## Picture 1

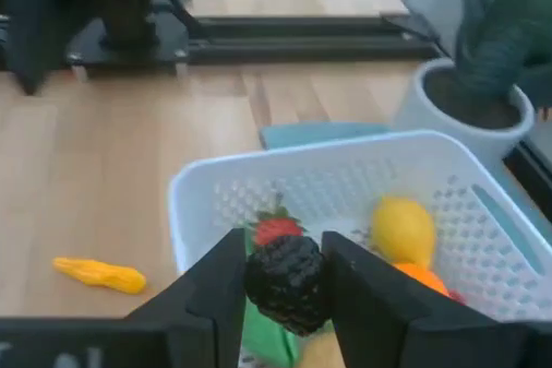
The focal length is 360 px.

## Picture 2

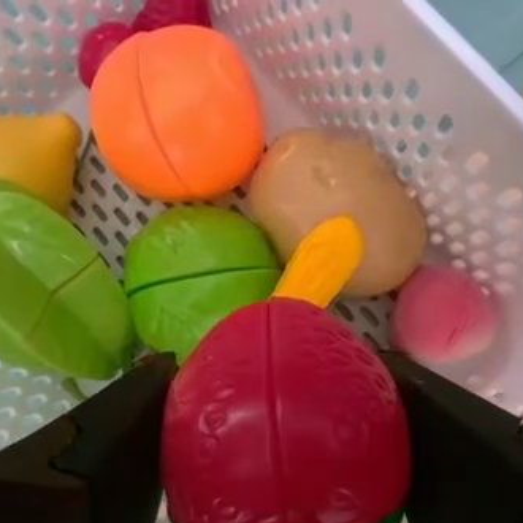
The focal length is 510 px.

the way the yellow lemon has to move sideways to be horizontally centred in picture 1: left.
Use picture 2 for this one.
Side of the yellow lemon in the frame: left.
